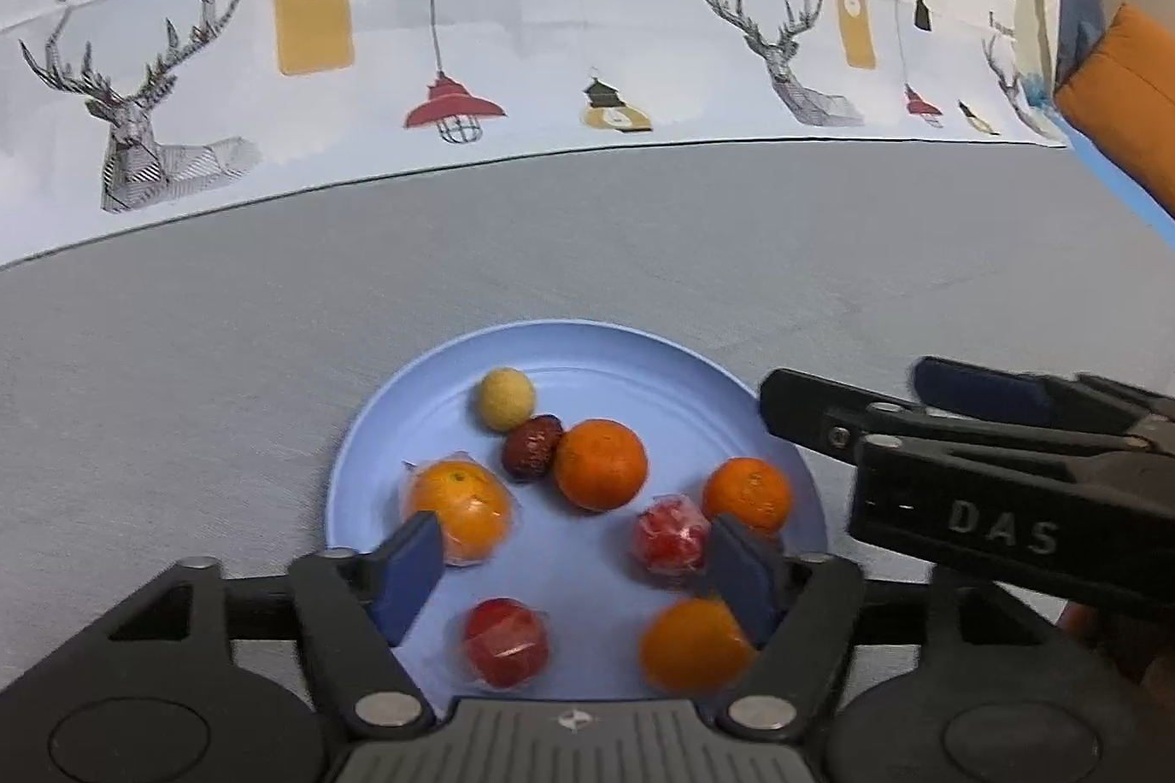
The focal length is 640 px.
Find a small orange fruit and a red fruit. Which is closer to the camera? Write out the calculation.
Small orange fruit: at (600, 469), depth ≈ 24.7 cm
Red fruit: at (505, 634), depth ≈ 19.6 cm
Comparison: 19.6 < 24.7
Answer: red fruit
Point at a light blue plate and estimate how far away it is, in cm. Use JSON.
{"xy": [566, 561], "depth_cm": 24.4}
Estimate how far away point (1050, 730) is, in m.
0.046
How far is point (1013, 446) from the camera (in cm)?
10.5
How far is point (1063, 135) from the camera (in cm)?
93.0
